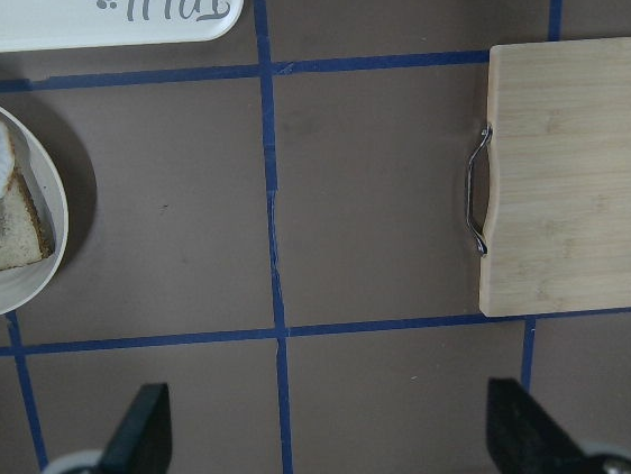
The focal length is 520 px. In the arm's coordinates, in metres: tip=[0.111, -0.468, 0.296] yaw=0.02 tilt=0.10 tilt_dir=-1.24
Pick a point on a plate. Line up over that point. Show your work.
Plate: at (46, 261)
Spot straight below the gripper: (289, 200)
Error right in the image ≈ -0.209 m
Error up in the image ≈ -0.044 m
Image right, in the arm's axes = (cos(yaw), sin(yaw)) = (cos(0.02), sin(0.02)) = (1.000, 0.020)
Image up, in the arm's axes = (-sin(yaw), cos(yaw)) = (-0.020, 1.000)
Move = error right · image right + error up · image up = -0.209 · (1.000, 0.020) + (-0.044) · (-0.020, 1.000) = (-0.208, -0.048) m
Goal = tip + move = (0.111, -0.468) + (-0.208, -0.048) = (-0.097, -0.516) m
Distance to move = √((-0.208)² + (-0.048)²) = 0.213 m
Lined up before the move (within 0.02 m)? 0.213 ≥ 0.02, so no
